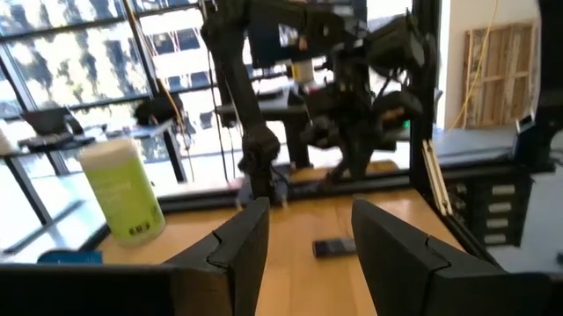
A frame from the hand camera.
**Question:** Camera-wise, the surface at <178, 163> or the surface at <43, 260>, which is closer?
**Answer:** The surface at <43, 260>

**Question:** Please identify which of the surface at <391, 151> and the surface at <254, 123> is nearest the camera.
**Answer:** The surface at <254, 123>

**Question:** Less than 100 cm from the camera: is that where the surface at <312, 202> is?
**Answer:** Yes

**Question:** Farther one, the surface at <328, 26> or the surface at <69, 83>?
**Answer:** The surface at <69, 83>

